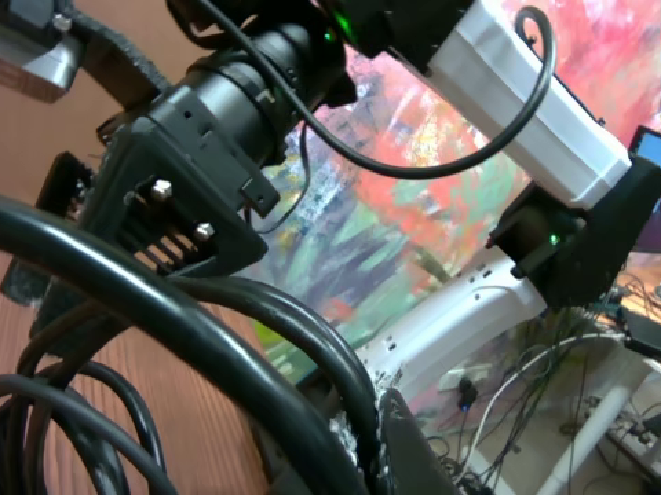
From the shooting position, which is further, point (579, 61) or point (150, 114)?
point (579, 61)

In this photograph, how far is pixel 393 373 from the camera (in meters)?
0.370

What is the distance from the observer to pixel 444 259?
1.217 metres

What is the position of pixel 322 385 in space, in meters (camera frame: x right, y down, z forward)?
(-0.006, 0.128, 0.416)

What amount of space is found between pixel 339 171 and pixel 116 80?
758 mm

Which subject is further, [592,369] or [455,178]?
[592,369]

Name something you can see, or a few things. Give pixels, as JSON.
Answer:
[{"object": "cords", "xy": [194, 323]}]

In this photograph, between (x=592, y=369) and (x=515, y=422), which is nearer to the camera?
(x=592, y=369)

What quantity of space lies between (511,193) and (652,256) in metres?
0.803

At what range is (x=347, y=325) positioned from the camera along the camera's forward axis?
1.208m

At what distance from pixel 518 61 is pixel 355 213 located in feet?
2.514

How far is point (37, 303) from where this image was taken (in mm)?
240

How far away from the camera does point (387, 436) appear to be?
2.71 inches

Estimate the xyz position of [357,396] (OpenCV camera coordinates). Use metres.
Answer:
(0.005, 0.027, 0.081)

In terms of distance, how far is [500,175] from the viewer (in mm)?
1145

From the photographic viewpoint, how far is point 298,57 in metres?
0.241

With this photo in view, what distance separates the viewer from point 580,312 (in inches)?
46.30

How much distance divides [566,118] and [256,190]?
217mm
